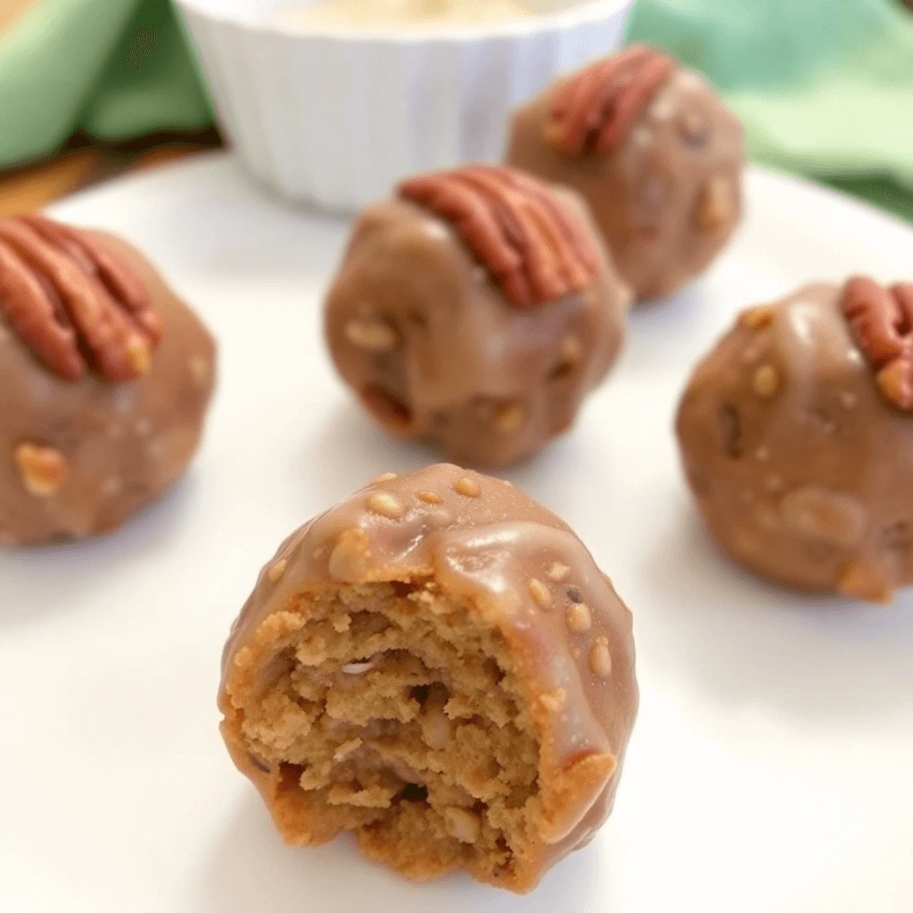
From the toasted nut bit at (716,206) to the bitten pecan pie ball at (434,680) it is 107 millimetres.
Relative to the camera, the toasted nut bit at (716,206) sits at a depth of 242 millimetres.
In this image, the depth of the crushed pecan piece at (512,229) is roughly 208 millimetres.
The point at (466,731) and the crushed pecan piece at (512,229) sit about 72 millimetres from each other.
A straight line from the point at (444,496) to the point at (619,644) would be 22 millimetres long.
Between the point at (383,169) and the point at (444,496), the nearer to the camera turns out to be the point at (444,496).
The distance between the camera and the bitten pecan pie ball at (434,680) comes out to 161 millimetres.
